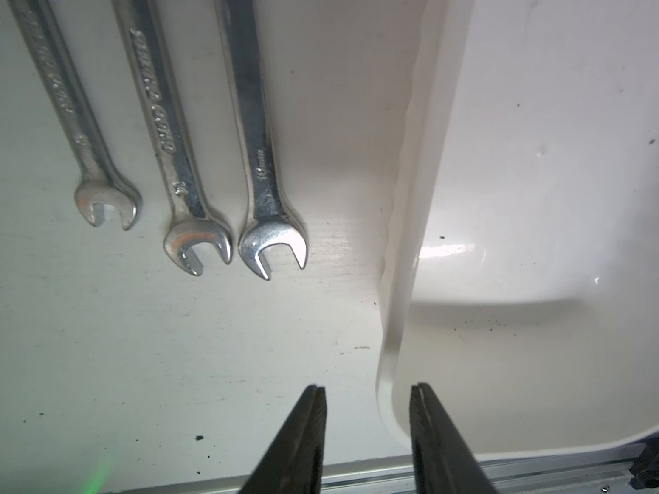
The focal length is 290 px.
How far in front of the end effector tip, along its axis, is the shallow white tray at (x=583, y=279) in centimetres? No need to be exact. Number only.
8
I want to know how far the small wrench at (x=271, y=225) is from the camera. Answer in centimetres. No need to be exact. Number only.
14
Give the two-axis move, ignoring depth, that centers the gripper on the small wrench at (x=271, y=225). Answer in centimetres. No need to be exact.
5 left and 3 up
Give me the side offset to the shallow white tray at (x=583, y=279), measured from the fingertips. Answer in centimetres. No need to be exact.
13 right
